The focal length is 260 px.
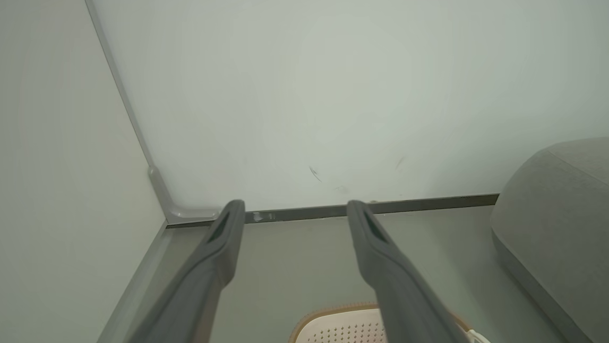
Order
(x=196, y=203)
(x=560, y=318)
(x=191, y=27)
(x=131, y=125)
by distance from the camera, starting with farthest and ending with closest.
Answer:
(x=196, y=203) > (x=131, y=125) > (x=191, y=27) > (x=560, y=318)

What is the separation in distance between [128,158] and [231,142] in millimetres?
269

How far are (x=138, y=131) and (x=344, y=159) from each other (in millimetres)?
602

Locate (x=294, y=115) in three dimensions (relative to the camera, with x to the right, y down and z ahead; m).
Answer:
(-0.029, -0.158, 0.731)

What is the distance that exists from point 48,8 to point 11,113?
232 millimetres

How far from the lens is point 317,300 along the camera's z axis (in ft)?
2.086

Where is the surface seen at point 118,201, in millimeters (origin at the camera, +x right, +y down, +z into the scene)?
(-453, 74, 613)

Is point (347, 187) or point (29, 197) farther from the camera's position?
point (347, 187)

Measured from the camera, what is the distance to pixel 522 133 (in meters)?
0.787

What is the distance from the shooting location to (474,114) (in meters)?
0.749

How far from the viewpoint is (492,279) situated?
649mm

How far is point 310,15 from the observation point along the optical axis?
24.16 inches

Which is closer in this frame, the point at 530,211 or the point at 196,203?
the point at 530,211

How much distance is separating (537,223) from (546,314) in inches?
8.06

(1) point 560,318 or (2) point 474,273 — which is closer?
(1) point 560,318

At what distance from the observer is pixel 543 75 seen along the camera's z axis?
2.296 feet

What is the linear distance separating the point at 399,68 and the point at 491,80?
0.872 ft

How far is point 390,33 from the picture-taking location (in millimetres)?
638

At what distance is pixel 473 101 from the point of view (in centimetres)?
73.0

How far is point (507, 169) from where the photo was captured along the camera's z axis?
2.775ft

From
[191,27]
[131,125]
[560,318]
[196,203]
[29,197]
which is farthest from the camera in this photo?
[196,203]

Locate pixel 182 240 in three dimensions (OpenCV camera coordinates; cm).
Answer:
(-39.9, 22.4, 83.3)

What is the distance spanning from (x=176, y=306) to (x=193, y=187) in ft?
2.725
